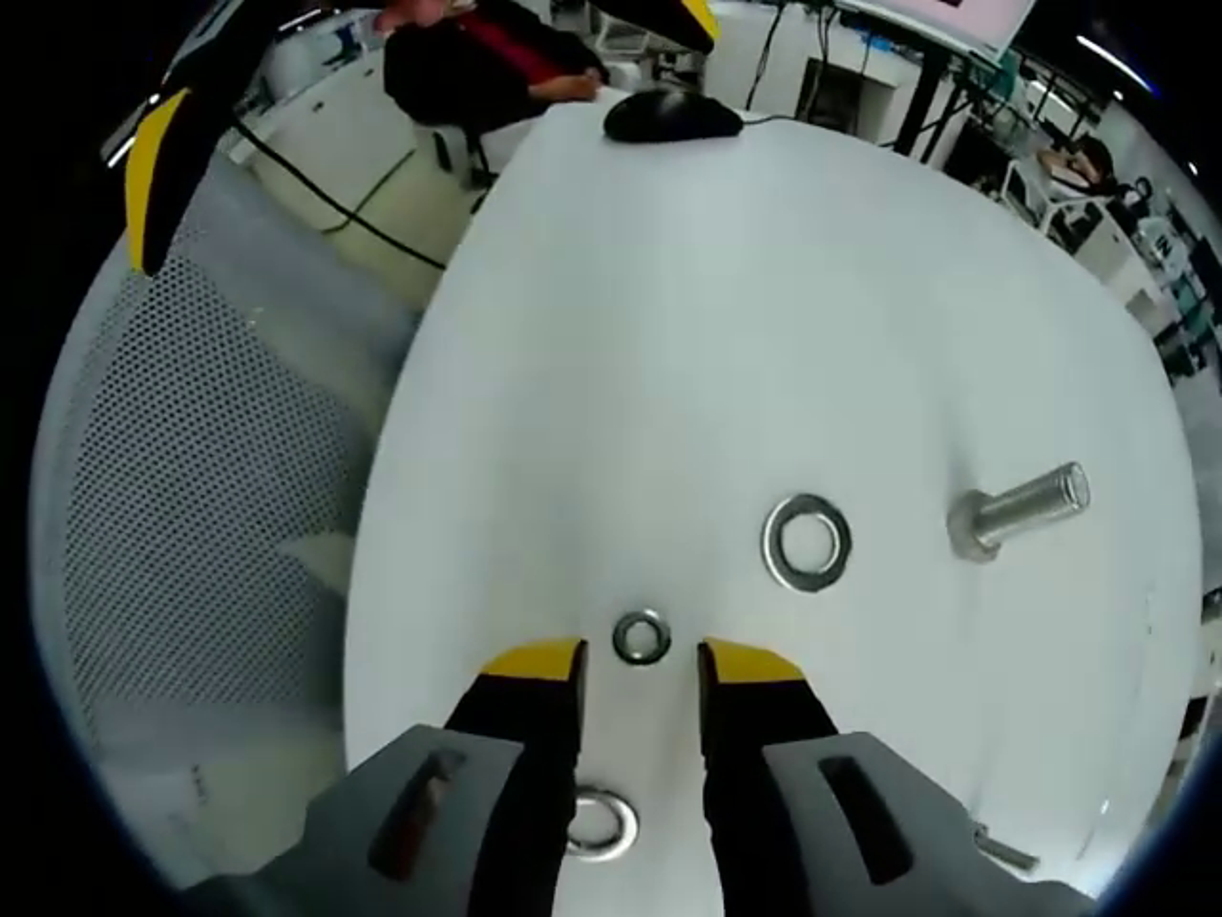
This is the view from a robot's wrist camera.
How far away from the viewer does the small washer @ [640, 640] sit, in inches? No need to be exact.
about 5 in
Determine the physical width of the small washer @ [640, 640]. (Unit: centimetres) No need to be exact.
about 2 cm
